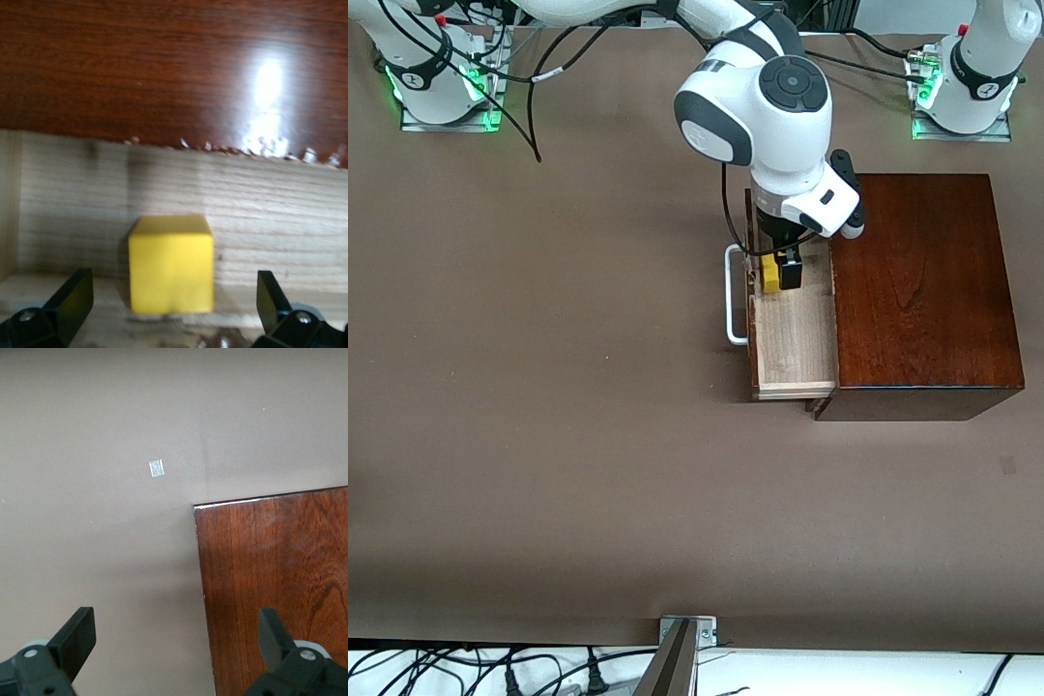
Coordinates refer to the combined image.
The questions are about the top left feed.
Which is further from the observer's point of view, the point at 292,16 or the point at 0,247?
the point at 0,247

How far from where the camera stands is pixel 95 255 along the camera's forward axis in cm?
21.8

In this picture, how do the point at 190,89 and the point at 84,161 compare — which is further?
the point at 84,161

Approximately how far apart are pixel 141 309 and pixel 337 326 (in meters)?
0.137

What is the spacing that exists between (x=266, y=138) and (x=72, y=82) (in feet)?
0.284

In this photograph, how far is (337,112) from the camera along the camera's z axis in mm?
121

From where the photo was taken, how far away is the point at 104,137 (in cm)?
12.3

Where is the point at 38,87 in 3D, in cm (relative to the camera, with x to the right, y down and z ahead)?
(-5.7, -3.6, 12.2)

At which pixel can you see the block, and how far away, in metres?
(171, 262), 0.165 metres

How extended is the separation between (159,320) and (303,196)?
139 mm

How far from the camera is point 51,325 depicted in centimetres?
10.5

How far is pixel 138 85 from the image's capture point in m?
0.121

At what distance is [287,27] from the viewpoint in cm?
11.8

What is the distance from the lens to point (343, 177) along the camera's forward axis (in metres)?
0.212

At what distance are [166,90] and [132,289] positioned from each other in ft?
0.377

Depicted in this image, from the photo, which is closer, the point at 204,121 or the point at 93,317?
the point at 204,121

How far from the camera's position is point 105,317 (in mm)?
179

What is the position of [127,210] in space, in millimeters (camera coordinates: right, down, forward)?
(-34, 28, 215)
